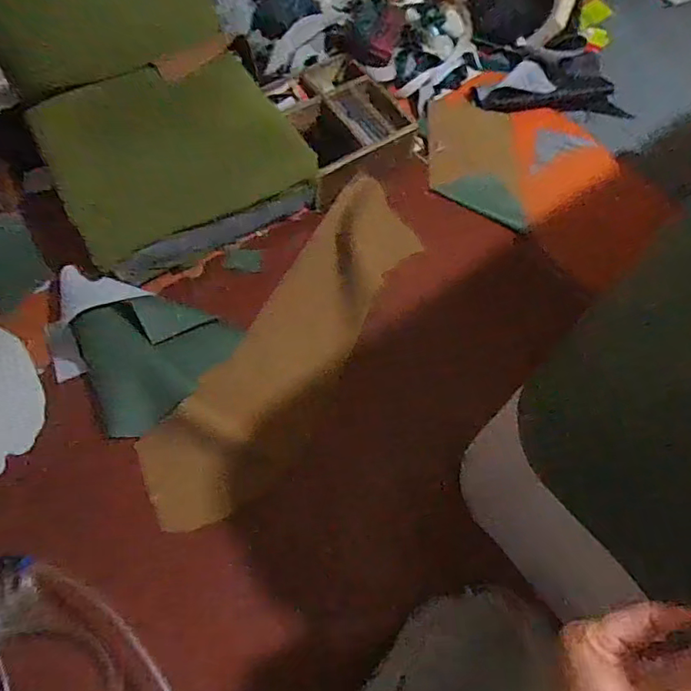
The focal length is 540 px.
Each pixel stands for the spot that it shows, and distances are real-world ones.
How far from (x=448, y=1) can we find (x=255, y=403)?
2.908ft

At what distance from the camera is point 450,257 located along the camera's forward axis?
893mm

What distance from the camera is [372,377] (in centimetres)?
79.9

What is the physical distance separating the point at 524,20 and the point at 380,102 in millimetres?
397

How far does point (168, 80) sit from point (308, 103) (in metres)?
0.238

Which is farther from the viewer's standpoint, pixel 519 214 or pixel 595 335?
pixel 519 214

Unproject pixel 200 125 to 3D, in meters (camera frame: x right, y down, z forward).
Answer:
(-0.220, -0.333, 0.817)

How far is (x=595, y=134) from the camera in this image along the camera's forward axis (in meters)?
1.050

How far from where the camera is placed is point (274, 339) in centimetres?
80.1

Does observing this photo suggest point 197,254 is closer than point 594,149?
Yes

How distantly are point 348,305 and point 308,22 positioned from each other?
528 millimetres

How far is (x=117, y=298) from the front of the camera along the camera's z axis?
2.486ft

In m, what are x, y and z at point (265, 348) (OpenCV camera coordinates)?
(-0.117, 0.004, 0.792)

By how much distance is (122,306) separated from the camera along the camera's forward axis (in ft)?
2.490

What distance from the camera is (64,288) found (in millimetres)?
766

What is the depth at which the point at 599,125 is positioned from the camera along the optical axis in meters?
1.054

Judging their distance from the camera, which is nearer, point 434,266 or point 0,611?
point 0,611

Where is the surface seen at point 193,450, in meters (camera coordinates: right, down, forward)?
(-0.204, 0.141, 0.723)

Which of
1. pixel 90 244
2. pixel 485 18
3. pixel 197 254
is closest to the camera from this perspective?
pixel 90 244

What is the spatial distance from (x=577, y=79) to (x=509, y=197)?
311 millimetres

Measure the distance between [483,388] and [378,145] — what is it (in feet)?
1.436

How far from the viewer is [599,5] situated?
43.60 inches

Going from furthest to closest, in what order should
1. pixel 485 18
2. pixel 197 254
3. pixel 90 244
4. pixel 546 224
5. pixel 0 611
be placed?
pixel 485 18, pixel 546 224, pixel 197 254, pixel 90 244, pixel 0 611
